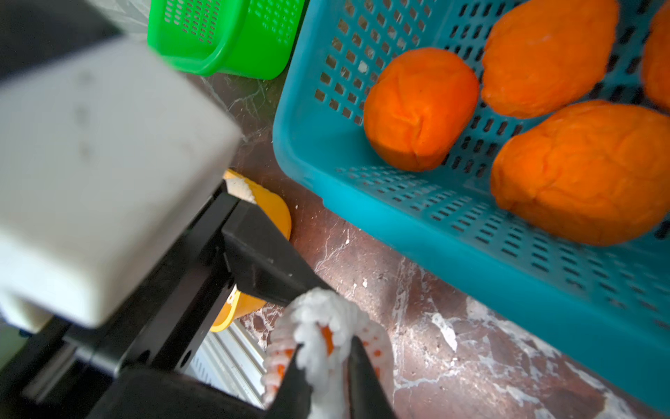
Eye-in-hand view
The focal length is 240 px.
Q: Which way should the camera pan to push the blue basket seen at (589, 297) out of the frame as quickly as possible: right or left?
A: left
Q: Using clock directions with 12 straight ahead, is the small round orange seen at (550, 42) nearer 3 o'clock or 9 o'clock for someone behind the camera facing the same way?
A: 3 o'clock
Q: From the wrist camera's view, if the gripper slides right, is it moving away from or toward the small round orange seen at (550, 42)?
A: toward
